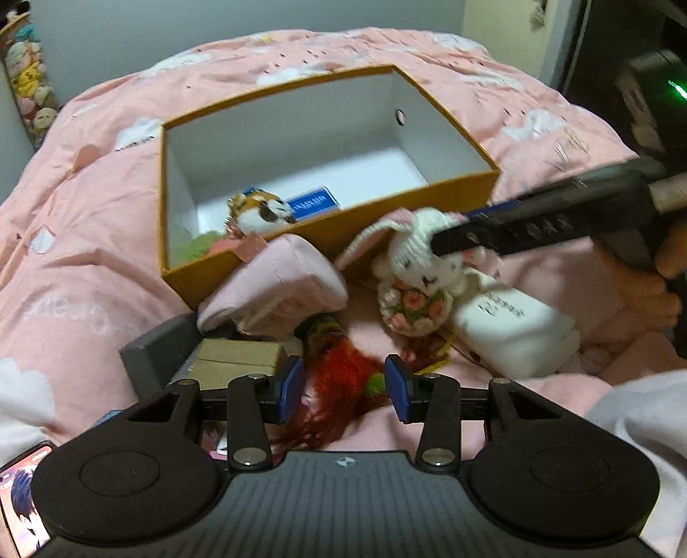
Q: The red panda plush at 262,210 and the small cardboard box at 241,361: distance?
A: Estimated: 0.168 meters.
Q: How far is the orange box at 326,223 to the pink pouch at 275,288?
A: Roughly 0.061 meters in a straight line.
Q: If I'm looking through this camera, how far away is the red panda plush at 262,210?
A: The depth is 0.303 meters.
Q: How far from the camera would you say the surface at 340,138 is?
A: 0.422 meters or so.
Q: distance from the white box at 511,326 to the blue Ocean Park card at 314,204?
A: They're about 0.257 meters apart.
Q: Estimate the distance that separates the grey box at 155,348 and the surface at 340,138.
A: I get 0.363 meters.
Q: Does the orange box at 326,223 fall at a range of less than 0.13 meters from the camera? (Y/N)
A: N
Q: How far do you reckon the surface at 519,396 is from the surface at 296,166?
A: Approximately 0.398 meters.
